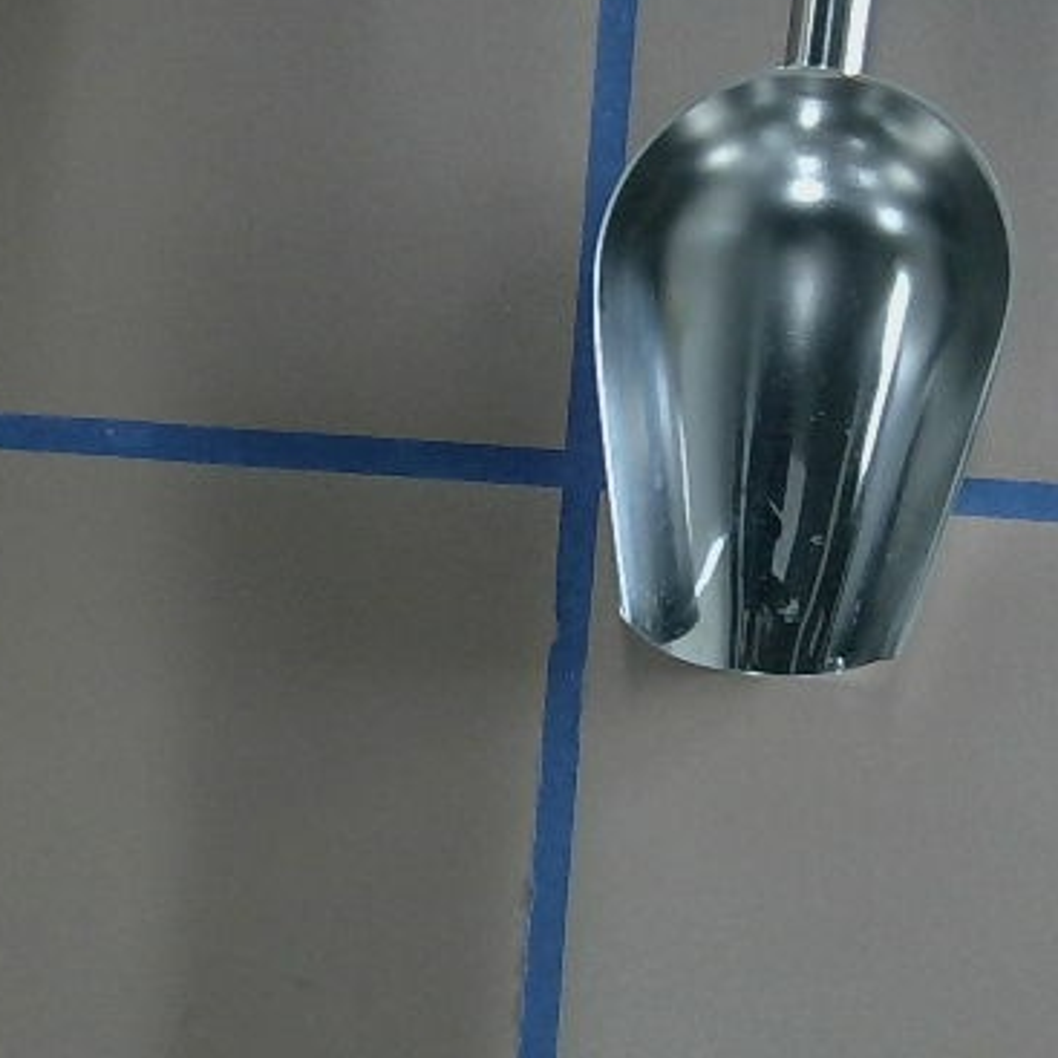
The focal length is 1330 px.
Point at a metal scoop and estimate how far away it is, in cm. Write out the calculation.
Pixel: (805, 237)
Endpoints: (606, 221), (1004, 221)
Span in the image = 1004 - 606 = 398 px
Actual span ≈ 9.3 cm
Distance = focal length × actual span / span in the image = 1330 × 9.3 / 398 = 31.1 cm
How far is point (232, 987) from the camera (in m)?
0.350
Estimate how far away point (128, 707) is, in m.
0.354
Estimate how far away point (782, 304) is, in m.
0.311
